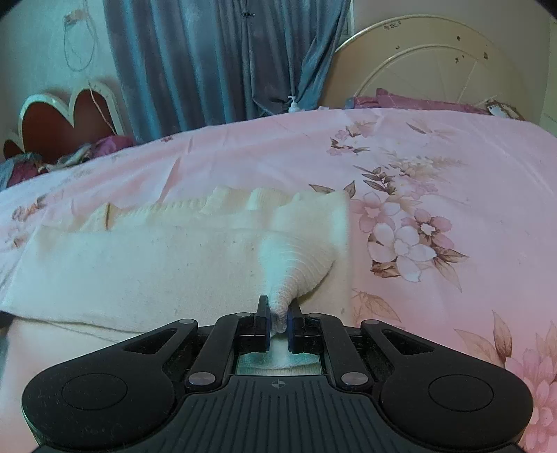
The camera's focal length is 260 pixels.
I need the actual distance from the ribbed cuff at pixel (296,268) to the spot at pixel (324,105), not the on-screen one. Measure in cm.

About 144.2cm

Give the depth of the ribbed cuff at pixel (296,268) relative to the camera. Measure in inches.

About 5.6in

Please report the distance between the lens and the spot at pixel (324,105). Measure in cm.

About 131.9cm

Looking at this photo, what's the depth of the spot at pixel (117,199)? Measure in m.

About 0.297m

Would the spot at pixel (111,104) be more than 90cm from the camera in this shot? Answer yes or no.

Yes

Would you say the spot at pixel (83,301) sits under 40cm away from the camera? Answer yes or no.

Yes

